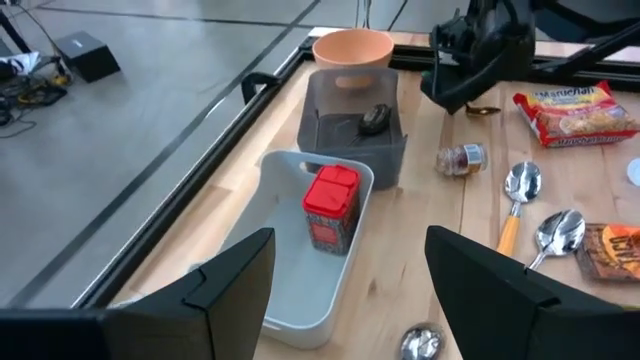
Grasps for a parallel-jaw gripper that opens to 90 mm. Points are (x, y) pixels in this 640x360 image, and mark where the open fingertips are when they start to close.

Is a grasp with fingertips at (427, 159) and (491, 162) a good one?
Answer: Yes

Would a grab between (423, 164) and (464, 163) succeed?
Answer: No

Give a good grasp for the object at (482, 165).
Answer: [[428, 162], [492, 168]]

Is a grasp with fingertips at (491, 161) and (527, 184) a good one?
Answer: No

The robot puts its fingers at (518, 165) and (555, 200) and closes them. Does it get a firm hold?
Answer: No

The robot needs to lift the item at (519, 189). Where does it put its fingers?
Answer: [[497, 180], [546, 190]]

